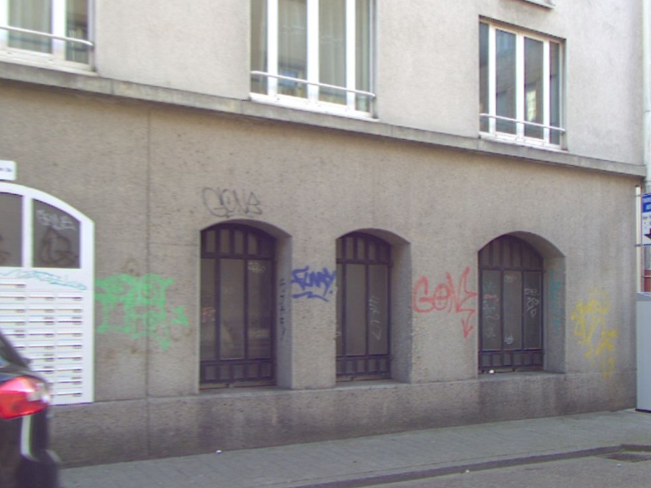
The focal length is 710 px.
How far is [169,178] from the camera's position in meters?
7.26

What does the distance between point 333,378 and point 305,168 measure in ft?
7.97

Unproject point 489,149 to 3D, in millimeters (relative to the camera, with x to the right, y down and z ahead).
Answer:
(2123, -1180, 9594)

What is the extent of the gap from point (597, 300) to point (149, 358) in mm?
6979

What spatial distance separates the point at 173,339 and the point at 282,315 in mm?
1333

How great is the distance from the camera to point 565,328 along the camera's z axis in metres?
10.4

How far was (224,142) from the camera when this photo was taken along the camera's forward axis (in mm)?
7672

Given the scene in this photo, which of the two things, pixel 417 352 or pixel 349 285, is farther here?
pixel 349 285

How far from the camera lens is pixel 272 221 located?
7870mm

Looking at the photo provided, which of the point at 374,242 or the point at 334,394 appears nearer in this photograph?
the point at 334,394

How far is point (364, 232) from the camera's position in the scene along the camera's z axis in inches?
355

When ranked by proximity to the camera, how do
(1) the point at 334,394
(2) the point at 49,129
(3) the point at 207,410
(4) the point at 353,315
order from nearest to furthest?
(2) the point at 49,129 < (3) the point at 207,410 < (1) the point at 334,394 < (4) the point at 353,315

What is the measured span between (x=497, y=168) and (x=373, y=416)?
371 centimetres

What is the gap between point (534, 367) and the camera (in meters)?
10.4

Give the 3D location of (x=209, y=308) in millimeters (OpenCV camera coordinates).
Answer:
(-1285, 677, 7781)

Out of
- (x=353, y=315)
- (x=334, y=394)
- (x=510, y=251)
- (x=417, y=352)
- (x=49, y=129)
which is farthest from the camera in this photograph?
(x=510, y=251)

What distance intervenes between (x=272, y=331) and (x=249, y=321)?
1.08 m

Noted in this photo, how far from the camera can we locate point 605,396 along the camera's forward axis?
1081cm

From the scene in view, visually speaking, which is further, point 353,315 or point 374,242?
point 353,315

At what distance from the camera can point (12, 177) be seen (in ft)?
21.0

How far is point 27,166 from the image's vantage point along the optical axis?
6509mm

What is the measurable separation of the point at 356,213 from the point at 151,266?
2.65 m

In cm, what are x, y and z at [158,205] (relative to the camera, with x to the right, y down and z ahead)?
(-170, -37, 717)
